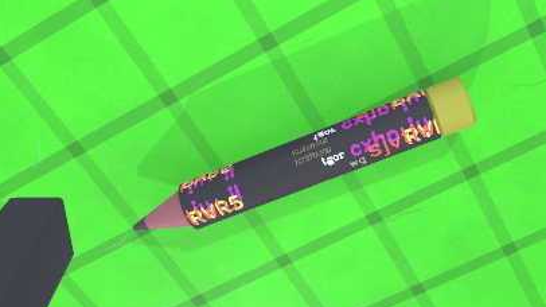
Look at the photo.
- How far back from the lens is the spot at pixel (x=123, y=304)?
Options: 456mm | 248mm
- 248mm
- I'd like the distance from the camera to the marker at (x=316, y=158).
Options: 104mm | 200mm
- 200mm
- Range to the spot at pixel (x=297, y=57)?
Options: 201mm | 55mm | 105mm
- 201mm
